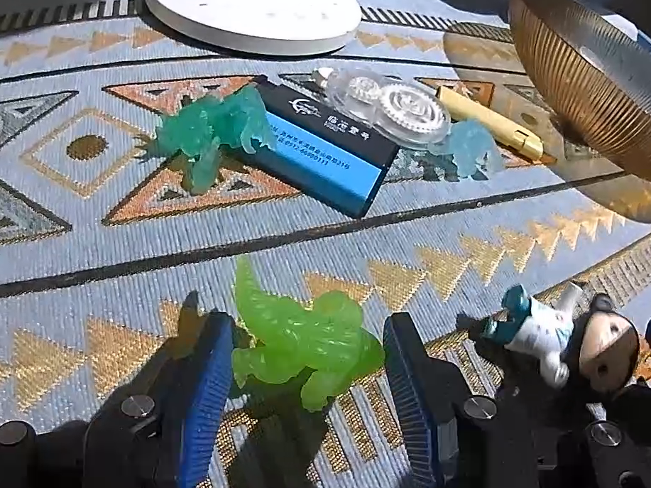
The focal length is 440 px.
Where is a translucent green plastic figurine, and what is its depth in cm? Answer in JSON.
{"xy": [324, 338], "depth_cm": 11.6}
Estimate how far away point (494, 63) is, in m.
0.354
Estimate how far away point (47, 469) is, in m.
0.062
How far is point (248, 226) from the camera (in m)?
0.172
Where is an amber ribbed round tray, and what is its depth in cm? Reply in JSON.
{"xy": [604, 84], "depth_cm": 22.8}
